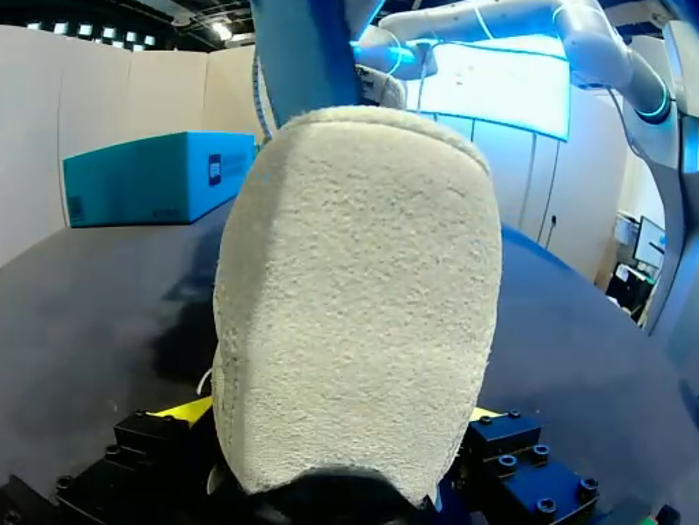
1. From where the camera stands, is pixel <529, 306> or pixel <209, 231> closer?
Pixel <529, 306>
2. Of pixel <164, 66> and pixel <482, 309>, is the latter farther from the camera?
No
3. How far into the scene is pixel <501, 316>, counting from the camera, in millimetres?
232 mm
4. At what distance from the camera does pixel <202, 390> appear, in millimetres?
127 mm
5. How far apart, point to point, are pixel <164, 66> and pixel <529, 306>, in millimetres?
2907 mm
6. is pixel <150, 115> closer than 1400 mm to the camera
No
